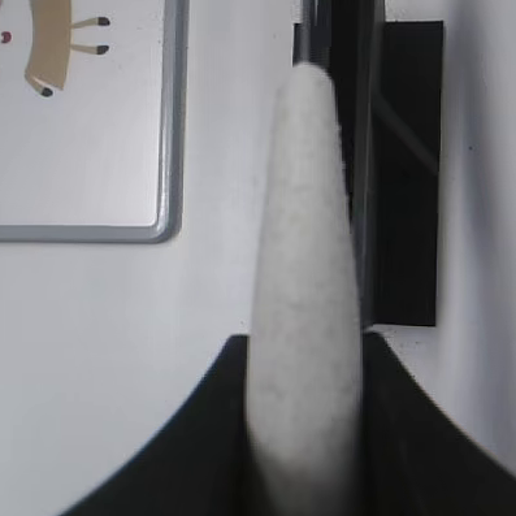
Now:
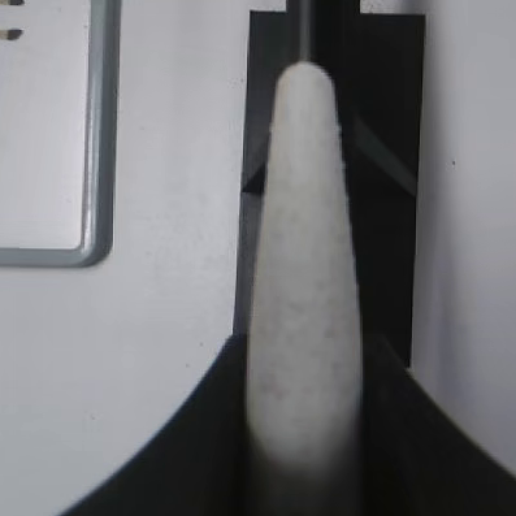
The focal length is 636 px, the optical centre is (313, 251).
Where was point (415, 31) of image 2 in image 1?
[435, 34]
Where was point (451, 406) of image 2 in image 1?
[473, 358]
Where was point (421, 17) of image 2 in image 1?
[440, 23]
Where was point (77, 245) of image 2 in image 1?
[153, 222]
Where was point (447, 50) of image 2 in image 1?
[465, 50]
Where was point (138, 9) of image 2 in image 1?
[202, 26]
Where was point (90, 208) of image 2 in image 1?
[164, 191]
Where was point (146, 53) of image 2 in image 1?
[209, 62]
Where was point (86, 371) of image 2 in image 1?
[158, 328]
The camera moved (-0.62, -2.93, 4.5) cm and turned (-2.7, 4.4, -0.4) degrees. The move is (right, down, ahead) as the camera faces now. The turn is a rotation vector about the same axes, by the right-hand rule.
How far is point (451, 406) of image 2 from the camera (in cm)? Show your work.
Match in image 1: (473, 358)
Lens distortion: small
Corrected for the turn = (473, 358) rotated by (2.7, -4.4, 0.4) degrees = (420, 327)
Disparity in y = 327 − 406 = -79 px
Pixels from centre = 327 − 251 = 76 px
Depth = (focal length × move down − pixels from centre × move ahead) / disparity = (636 × (-2.93) − 76 × 4.5) / (-79) = (-1863.48 − 342) / (-79) = -2205.48 / (-79) = 27.9 cm
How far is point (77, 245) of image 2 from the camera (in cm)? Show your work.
Match in image 1: (153, 222)
Lens distortion: small
Corrected for the turn = (153, 222) rotated by (2.7, -4.4, 0.4) degrees = (100, 190)
Disparity in y = 190 − 245 = -55 px
Pixels from centre = 190 − 251 = -61 px
Depth = (focal length × move down − pixels from centre × move ahead) / disparity = (636 × (-2.93) − (-61) × 4.5) / (-55) = (-1863.48 − (-274.5)) / (-55) = -1588.98 / (-55) = 28.9 cm
